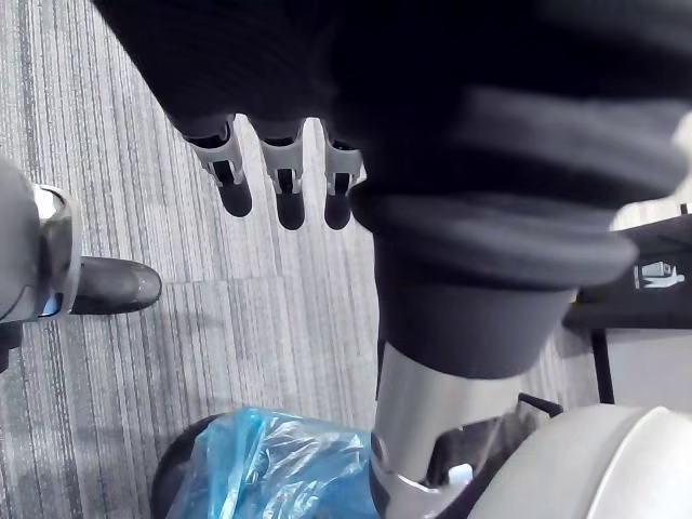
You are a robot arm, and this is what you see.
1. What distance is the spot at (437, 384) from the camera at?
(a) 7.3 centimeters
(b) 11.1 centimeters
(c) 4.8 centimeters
(a) 7.3 centimeters
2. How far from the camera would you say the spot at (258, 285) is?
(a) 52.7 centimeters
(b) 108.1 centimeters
(a) 52.7 centimeters
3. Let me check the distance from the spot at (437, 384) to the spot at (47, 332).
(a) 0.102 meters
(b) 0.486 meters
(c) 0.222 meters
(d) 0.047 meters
(b) 0.486 meters
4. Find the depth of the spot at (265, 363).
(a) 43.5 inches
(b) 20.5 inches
(b) 20.5 inches
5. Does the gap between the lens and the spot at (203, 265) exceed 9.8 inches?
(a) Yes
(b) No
(a) Yes
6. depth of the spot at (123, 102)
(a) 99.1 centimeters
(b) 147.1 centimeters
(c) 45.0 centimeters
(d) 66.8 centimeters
(c) 45.0 centimeters
